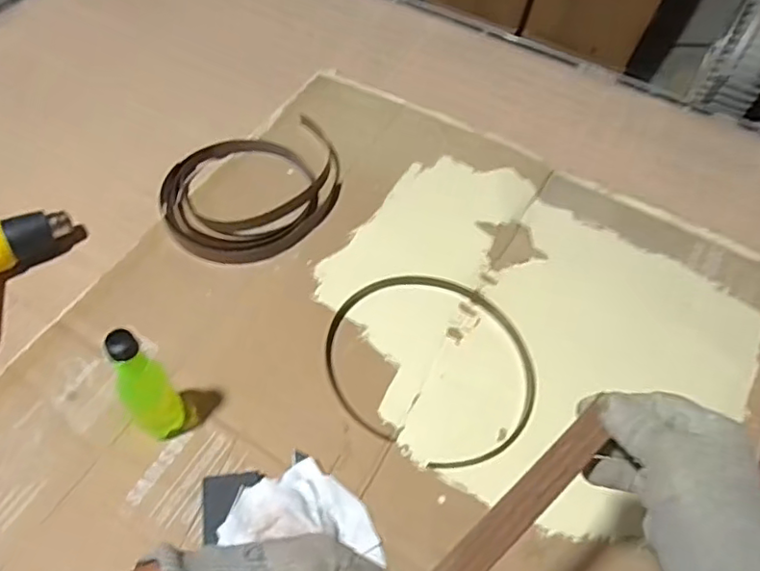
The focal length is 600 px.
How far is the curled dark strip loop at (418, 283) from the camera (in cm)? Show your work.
Edges: (325, 369), (535, 369)
True span ≈ 28.0 cm
Span in pixels = 535 - 325 = 210 px
Distance from the camera = focal length × true span / span in pixels = 600 × 28.0 / 210 = 80.0 cm
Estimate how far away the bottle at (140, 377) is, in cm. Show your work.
Edges: (109, 332), (174, 436)
True span ≈ 13.6 cm
Span in pixels = √((174 - 109)² + (436 - 332)²) = 123 px
Distance from the camera = focal length × true span / span in pixels = 600 × 13.6 / 123 = 66.3 cm
